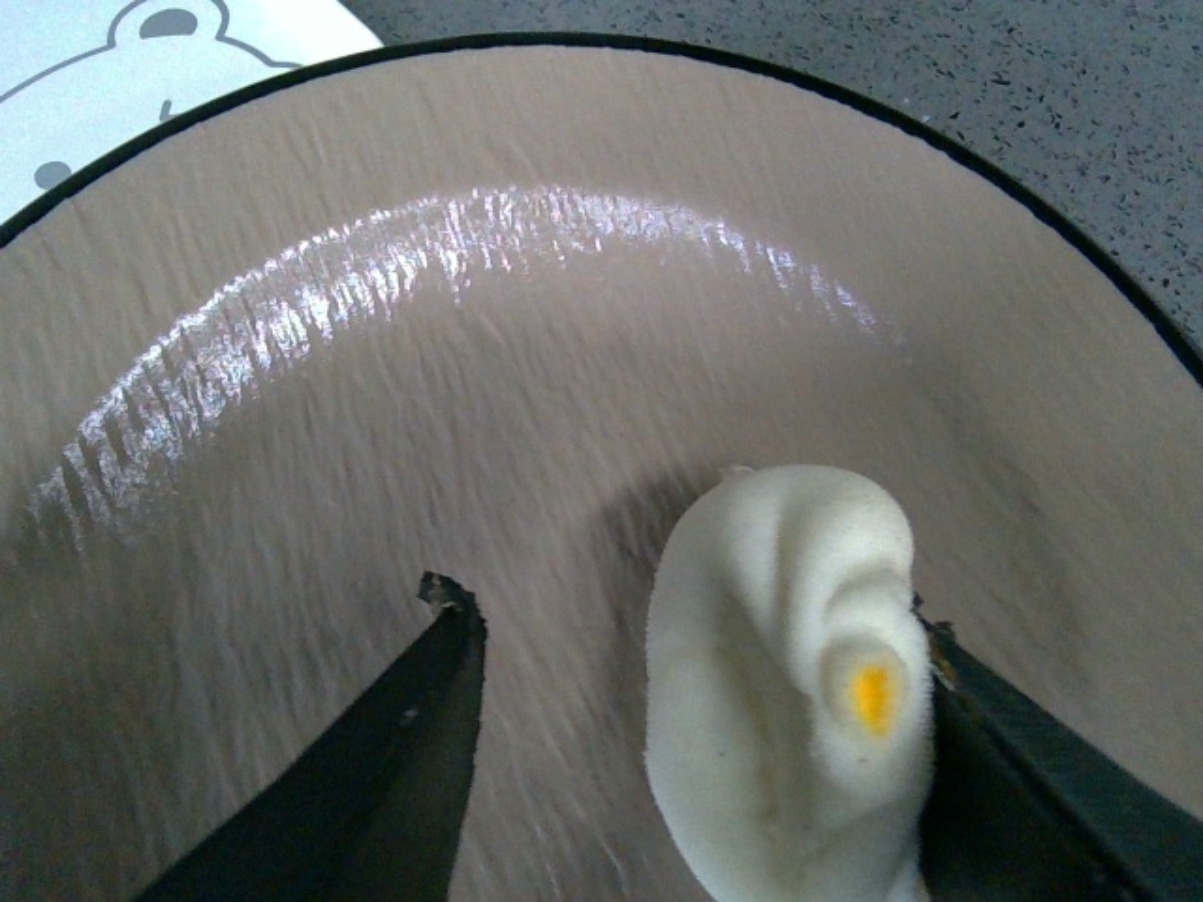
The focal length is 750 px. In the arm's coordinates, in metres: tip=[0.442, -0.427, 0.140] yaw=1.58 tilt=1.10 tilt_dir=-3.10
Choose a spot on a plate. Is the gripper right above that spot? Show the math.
Plate: at (453, 309)
Going straight down, the gripper lands at: (666, 620)
Error right in the image ~ -0.038 m
Error up in the image ~ 0.065 m
Image right, in the arm's axes = (cos(yaw), sin(yaw)) = (cos(1.58), sin(1.58)) = (-0.009, 1.000)
Image up, in the arm's axes = (-sin(yaw), cos(yaw)) = (-1.000, -0.009)
Move = error right * image right + error up * image up = -0.038 * (-0.009, 1.000) + 0.065 * (-1.000, -0.009) = (-0.065, -0.039) m
Goal = tip + move = (0.442, -0.427) + (-0.065, -0.039) = (0.377, -0.466) m
Distance to move = sqrt((-0.065)**2 + (-0.039)**2) = 0.076 m
Lined up (within 0.02 m)? 0.076 >= 0.02, so no
